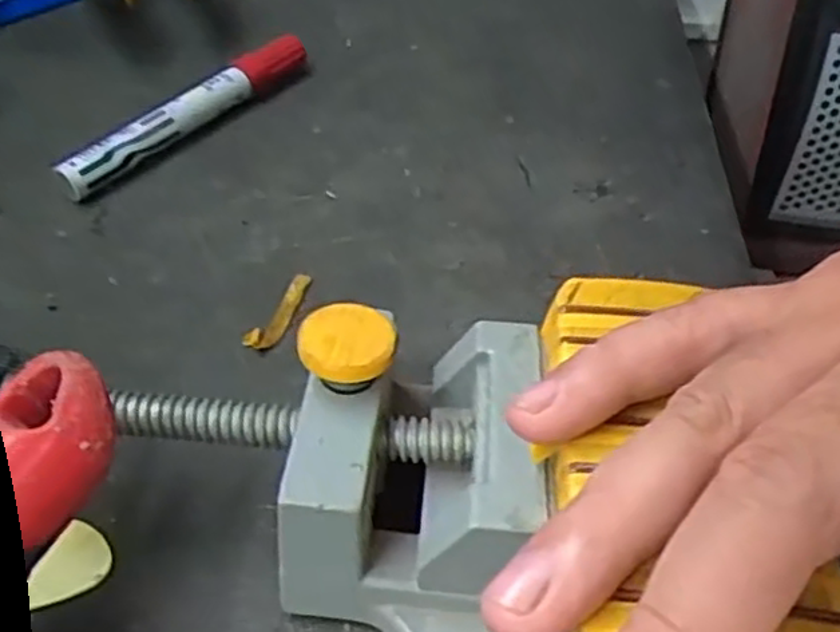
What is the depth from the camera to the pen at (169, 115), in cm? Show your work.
Edge pixels: (65, 184), (302, 44)
True size across the view: about 11.7 cm
Size in pixels = sqrt((302 - 65)^2 + (184 - 44)^2) = 275 px
Focal length: about 870 px
Depth = focal length * true size / size in pixels = 870 * 11.7 / 275 = 37.0 cm
